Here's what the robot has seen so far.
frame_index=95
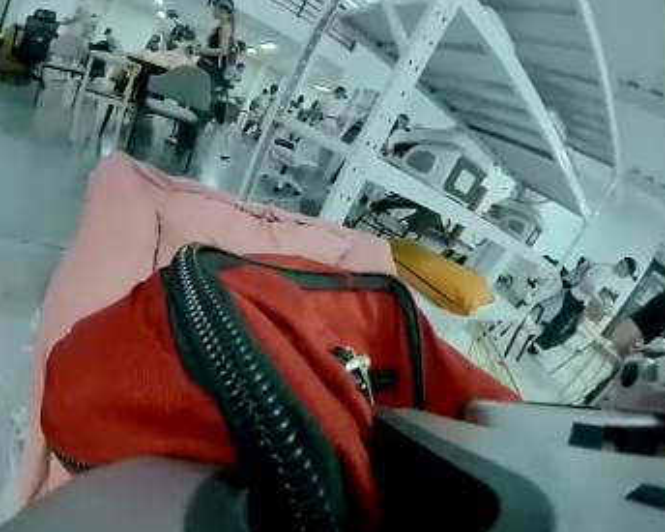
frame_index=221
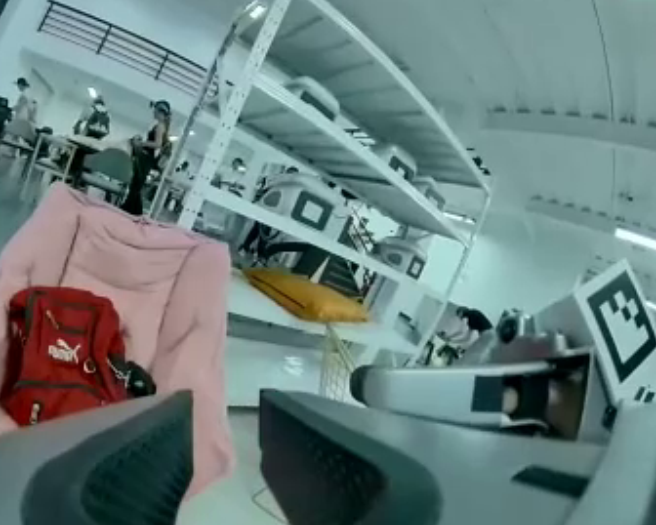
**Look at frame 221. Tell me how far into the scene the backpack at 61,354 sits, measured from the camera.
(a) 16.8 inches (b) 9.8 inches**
(a)

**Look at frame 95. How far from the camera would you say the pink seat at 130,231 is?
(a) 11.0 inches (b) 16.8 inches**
(b)

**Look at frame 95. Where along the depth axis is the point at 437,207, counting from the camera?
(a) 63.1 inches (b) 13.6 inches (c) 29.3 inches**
(c)

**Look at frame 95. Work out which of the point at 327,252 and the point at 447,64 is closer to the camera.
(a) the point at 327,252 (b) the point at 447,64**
(a)

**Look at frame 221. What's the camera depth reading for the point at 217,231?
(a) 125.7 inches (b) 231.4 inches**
(a)

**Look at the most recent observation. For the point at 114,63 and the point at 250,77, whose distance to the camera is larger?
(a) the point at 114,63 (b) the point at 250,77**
(a)

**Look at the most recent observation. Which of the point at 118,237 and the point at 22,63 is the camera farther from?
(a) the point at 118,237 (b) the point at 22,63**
(b)

